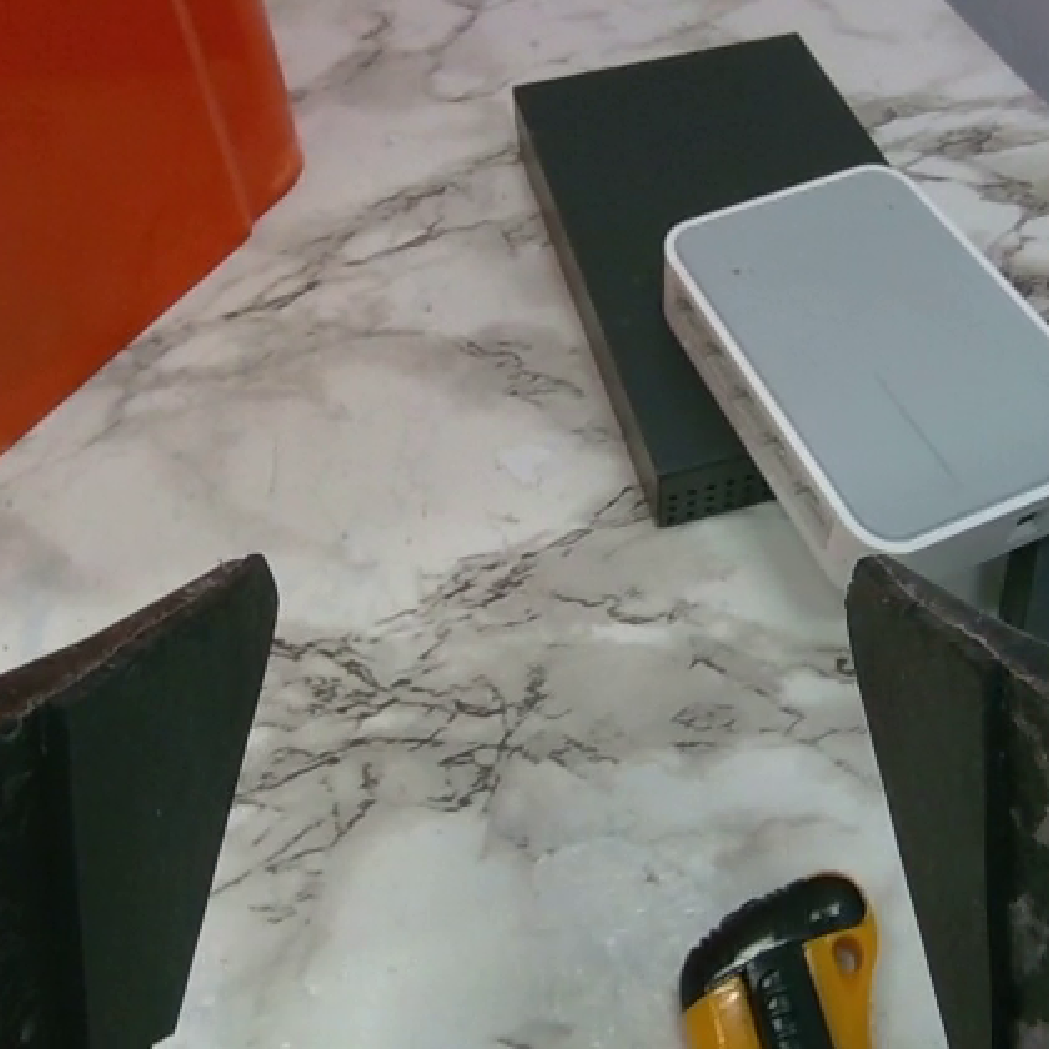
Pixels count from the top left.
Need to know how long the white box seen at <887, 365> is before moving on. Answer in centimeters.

Around 10.8 centimeters.

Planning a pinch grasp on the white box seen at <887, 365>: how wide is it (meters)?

Around 0.076 meters.

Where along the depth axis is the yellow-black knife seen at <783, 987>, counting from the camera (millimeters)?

Around 173 millimeters.

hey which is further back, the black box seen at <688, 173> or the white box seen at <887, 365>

The black box.

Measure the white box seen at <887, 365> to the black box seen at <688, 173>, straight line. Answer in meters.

Around 0.104 meters.

